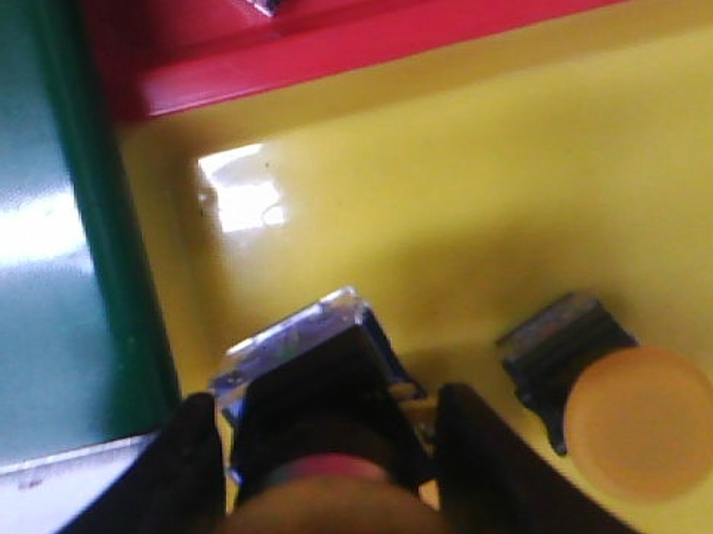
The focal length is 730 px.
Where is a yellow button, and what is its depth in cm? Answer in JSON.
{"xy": [644, 420], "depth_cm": 18.3}
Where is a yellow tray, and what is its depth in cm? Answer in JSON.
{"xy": [608, 151], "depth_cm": 25.0}
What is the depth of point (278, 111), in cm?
23.7
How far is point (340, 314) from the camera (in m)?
0.129
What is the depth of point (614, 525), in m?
0.075
